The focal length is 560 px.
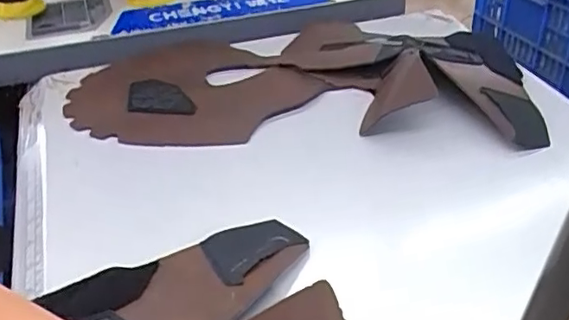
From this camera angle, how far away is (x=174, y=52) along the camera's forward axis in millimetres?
634

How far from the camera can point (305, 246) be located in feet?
1.281

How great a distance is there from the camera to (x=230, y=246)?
15.26 inches

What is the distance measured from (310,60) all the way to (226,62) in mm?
89

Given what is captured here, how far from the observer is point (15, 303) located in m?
0.271

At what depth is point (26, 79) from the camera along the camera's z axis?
2.037ft

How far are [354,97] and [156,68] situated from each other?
211mm

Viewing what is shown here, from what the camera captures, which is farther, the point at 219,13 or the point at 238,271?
the point at 219,13

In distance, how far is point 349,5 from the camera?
2.383ft

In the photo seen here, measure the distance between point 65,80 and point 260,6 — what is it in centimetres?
24.4

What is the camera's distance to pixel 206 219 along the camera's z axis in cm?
53.2

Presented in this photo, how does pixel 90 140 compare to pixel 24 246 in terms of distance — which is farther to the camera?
pixel 90 140

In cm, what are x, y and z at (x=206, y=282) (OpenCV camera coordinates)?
(-4.9, 7.7, 35.2)

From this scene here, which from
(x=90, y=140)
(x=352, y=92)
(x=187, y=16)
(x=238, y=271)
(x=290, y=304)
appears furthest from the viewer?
(x=187, y=16)

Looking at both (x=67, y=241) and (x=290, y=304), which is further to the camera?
(x=67, y=241)

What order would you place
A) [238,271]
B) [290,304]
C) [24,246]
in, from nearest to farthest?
[290,304]
[238,271]
[24,246]

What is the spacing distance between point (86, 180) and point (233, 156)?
0.131 m

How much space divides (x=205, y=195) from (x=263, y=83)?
0.435ft

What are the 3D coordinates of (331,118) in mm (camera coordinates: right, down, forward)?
(45, -40, 529)

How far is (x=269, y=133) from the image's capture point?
506mm

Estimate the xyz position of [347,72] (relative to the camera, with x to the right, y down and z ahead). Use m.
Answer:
(0.063, -0.088, 0.560)

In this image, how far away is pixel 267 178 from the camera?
53.2 centimetres

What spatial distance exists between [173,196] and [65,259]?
0.394ft
